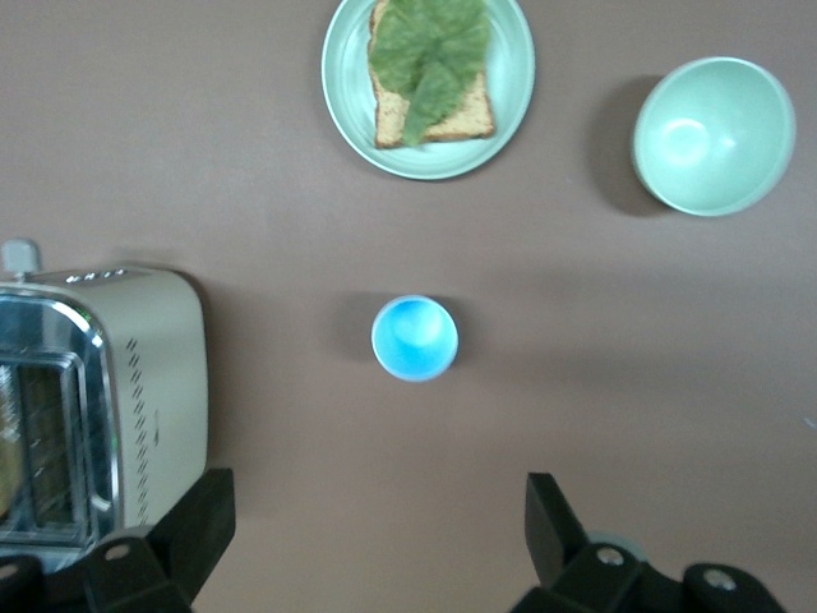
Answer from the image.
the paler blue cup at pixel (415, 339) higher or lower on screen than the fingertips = Higher.
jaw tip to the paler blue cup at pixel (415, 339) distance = 36 centimeters.
